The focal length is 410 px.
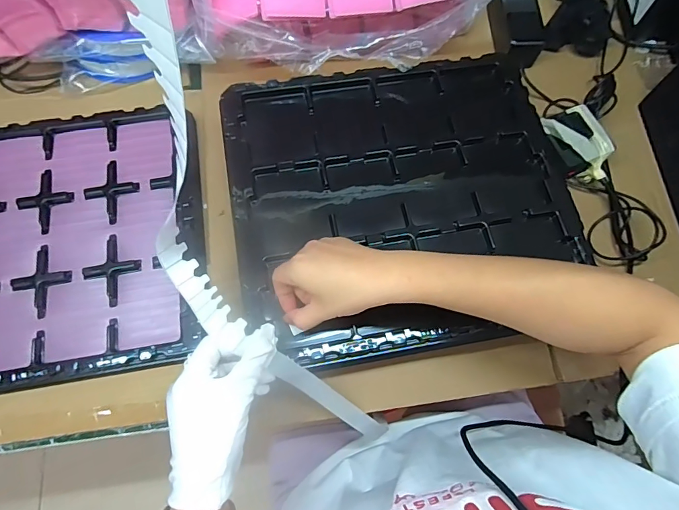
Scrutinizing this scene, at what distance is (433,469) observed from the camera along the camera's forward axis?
41.1 cm

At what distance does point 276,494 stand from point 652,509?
43.6cm

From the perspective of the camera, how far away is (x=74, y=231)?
0.513 meters

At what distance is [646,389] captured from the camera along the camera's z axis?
0.295m

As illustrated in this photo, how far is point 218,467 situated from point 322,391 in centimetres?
12.6

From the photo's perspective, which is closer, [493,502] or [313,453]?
[493,502]

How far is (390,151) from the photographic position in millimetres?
475

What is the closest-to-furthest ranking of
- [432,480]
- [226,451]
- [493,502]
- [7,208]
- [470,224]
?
1. [493,502]
2. [226,451]
3. [432,480]
4. [470,224]
5. [7,208]

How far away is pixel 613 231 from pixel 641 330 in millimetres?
263

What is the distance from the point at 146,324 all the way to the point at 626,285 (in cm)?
48.3

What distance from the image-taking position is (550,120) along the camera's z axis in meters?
0.528

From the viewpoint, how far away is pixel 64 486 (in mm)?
1100

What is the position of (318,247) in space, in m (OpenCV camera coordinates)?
(-0.019, -0.007, 0.378)

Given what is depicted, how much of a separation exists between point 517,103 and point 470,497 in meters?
0.437

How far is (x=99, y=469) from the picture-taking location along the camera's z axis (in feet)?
3.723

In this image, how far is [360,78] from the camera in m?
0.512

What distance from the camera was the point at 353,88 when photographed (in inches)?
20.54

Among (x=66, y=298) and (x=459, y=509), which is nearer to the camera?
(x=459, y=509)

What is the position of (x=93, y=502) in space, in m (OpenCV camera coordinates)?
(-0.663, 0.668, 1.116)

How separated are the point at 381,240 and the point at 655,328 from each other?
0.815 ft

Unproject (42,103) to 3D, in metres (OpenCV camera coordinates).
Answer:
(-0.409, -0.209, 0.570)

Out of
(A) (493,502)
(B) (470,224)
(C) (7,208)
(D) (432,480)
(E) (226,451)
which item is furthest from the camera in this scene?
(C) (7,208)

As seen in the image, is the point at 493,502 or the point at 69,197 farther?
the point at 69,197
